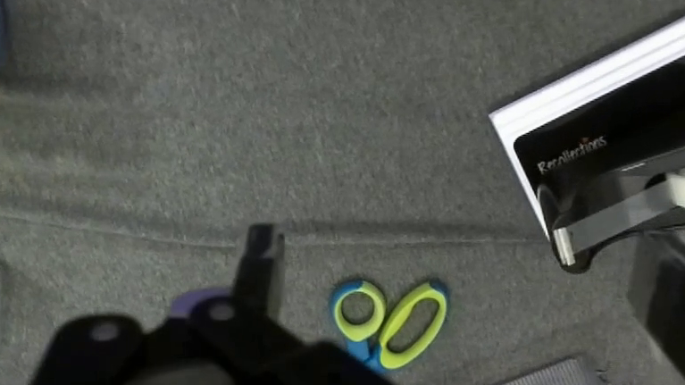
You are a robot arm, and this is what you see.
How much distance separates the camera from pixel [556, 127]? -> Approx. 0.437 meters.
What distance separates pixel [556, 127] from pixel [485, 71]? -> Approx. 0.060 meters.
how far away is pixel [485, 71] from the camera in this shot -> Approx. 0.438 meters.
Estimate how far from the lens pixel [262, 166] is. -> Approx. 0.464 meters.
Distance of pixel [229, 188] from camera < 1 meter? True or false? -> True.
